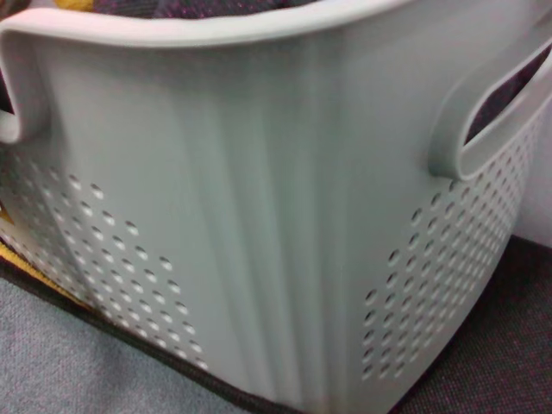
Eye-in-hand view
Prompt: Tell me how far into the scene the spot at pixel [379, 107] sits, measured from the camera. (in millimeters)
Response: Somewhere near 120 millimeters.

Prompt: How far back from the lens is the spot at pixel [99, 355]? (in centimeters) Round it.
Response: 25 centimeters.

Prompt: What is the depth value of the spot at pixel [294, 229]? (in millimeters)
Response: The camera is 129 millimeters from the spot at pixel [294, 229].

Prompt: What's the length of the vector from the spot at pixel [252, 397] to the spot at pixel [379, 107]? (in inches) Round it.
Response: Roughly 4 inches in a straight line.

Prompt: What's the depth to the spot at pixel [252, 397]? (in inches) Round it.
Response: The camera is 7 inches from the spot at pixel [252, 397].

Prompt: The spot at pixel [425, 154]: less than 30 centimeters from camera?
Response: yes

